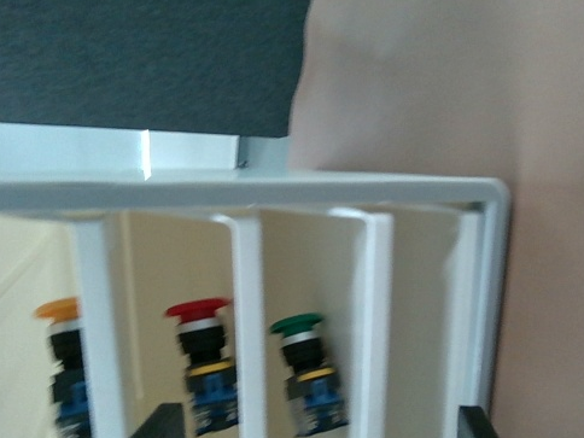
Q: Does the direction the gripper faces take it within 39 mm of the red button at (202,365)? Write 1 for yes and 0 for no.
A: 0
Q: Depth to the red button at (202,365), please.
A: 320 mm
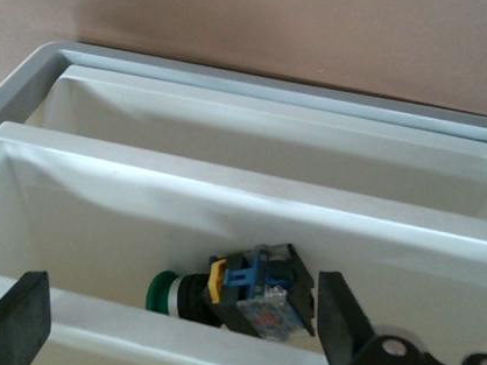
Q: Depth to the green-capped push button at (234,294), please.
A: 203 mm
